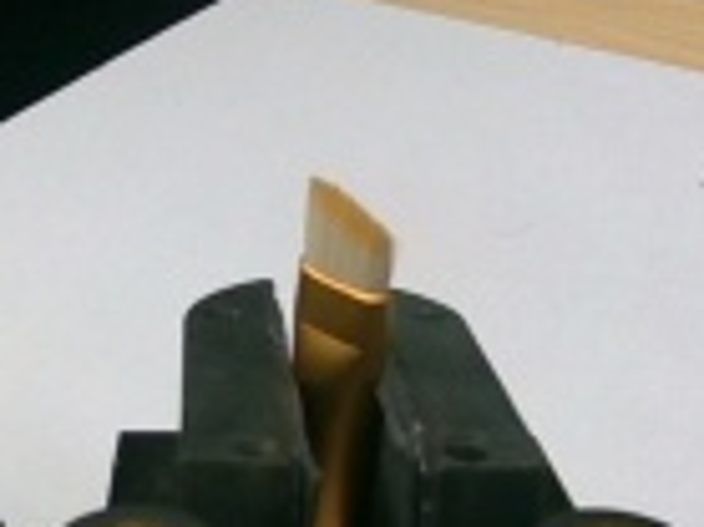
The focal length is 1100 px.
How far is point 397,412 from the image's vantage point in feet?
0.282

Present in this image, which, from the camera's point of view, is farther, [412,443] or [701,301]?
[701,301]

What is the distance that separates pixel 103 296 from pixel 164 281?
2.4cm

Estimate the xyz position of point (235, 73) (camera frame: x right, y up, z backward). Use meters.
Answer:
(-0.059, 0.093, -0.544)

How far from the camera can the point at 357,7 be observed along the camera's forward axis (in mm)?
581

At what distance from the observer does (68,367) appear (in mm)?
381

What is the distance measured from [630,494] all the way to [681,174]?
15.3 centimetres

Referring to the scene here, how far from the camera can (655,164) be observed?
1.378ft

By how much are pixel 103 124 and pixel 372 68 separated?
13.1 centimetres

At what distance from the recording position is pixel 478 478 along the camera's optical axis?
0.248 ft

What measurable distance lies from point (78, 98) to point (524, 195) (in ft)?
0.815

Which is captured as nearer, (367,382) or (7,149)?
(367,382)

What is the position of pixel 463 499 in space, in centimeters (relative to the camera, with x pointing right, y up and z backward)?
(0.7, -1.6, -7.6)

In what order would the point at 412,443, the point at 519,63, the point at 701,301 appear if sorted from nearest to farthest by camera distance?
the point at 412,443, the point at 701,301, the point at 519,63

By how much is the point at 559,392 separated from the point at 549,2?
316 mm

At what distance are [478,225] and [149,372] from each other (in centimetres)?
13.1

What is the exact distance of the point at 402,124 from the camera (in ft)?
1.566

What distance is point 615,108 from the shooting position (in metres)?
0.458

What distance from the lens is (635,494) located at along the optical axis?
0.982 feet

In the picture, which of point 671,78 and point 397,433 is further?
point 671,78

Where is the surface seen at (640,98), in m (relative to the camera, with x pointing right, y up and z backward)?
(0.114, 0.066, -0.461)

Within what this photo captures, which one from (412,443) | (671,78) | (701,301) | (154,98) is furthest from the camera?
(154,98)

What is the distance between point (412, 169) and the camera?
1.466 feet
